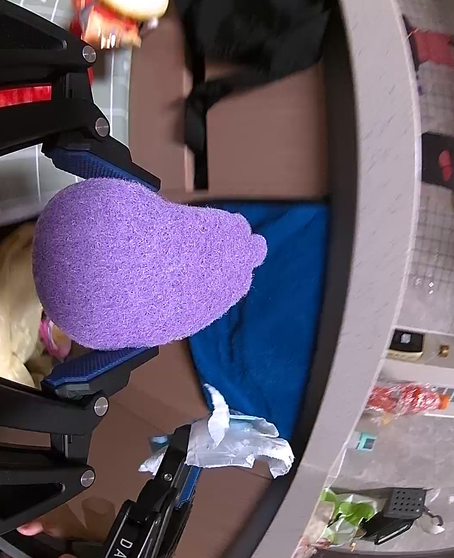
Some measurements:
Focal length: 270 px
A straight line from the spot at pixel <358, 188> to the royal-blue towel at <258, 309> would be 165 millimetres long.
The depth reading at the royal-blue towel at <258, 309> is 294 millimetres.
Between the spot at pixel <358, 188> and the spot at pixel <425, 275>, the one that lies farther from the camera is the spot at pixel <425, 275>.
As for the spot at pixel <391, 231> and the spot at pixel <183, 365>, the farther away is the spot at pixel <183, 365>.
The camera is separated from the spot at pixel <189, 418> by 469 millimetres.
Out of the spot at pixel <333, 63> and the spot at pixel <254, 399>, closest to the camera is the spot at pixel <333, 63>.
